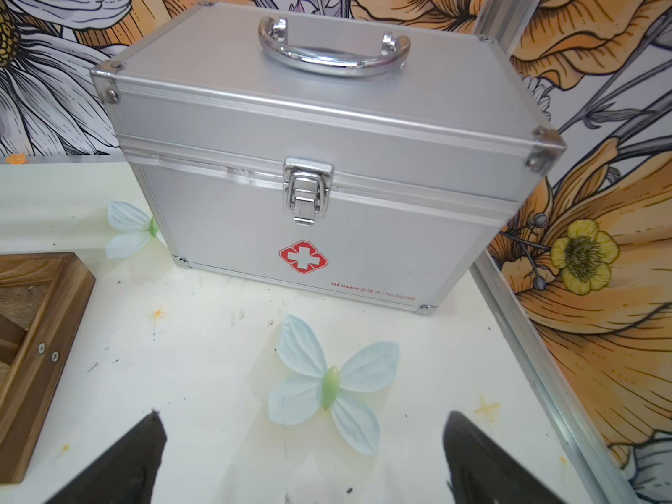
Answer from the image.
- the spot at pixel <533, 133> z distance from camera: 16 cm
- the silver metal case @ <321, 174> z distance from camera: 17 cm
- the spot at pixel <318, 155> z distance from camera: 17 cm
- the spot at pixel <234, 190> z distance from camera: 19 cm
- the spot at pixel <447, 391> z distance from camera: 24 cm
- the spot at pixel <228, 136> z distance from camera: 16 cm
